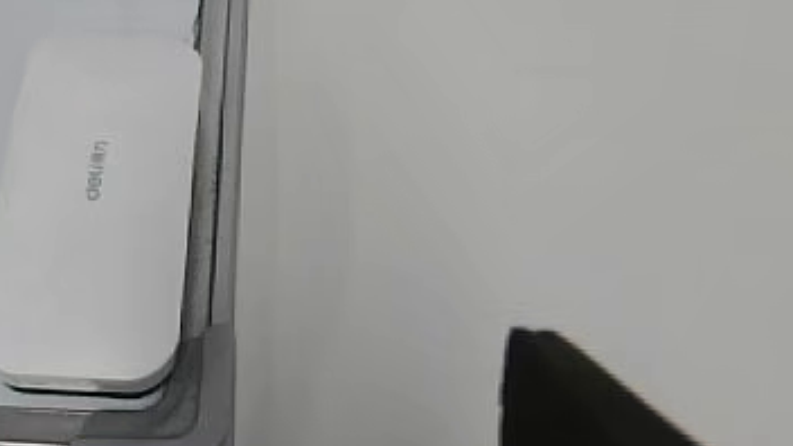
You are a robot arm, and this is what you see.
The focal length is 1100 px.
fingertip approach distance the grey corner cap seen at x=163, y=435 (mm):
159
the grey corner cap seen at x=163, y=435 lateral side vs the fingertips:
left
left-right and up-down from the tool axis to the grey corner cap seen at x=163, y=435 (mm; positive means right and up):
-15, -126
